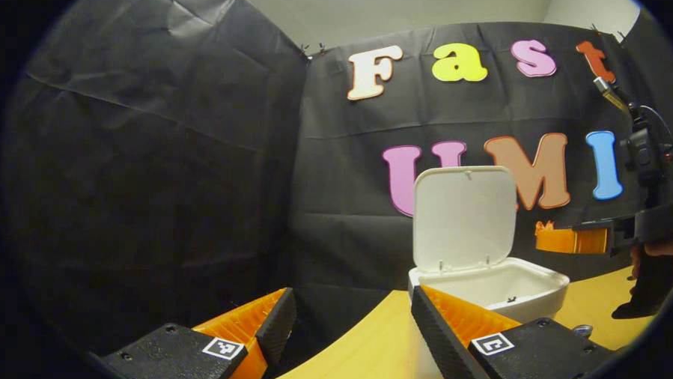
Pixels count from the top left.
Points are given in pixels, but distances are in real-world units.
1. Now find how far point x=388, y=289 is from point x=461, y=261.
Around 22.5 inches.
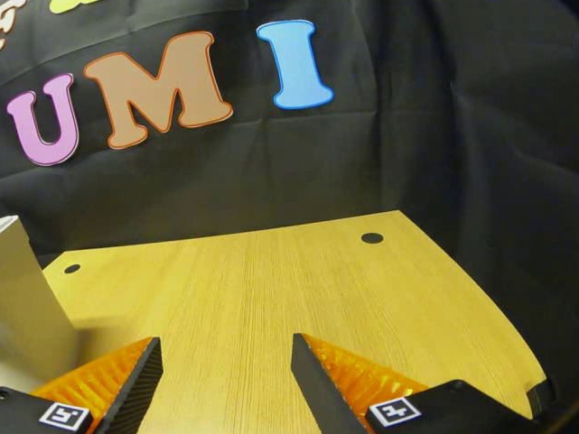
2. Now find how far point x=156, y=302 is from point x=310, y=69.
Around 30.0 inches.
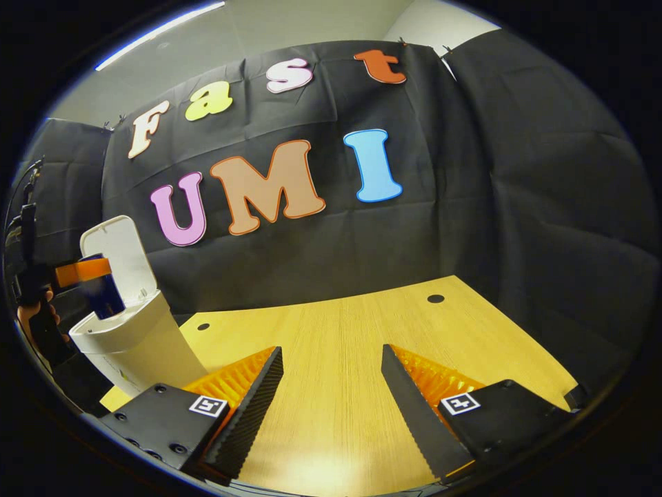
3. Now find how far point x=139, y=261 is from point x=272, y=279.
Around 20.9 inches.
